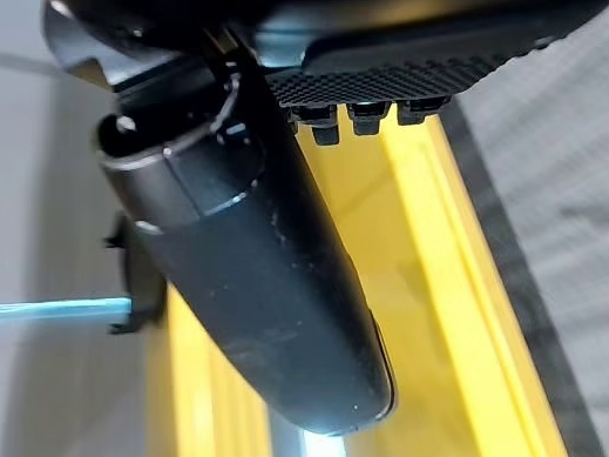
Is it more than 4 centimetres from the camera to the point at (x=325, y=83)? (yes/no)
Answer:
Yes
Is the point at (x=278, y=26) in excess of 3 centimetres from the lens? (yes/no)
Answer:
Yes
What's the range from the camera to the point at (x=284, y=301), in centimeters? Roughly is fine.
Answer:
7 centimetres from the camera.
